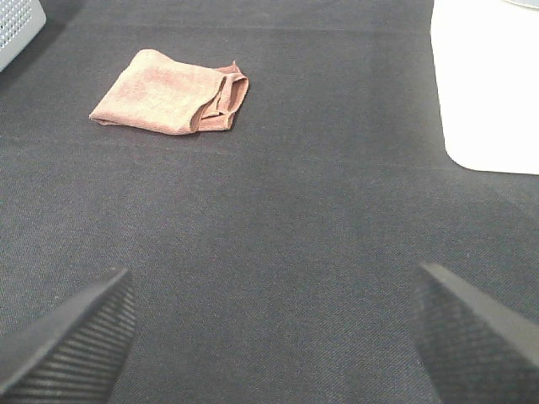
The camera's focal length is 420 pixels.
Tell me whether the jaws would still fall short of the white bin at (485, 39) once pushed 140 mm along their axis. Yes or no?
Yes.
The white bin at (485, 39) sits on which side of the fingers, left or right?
right
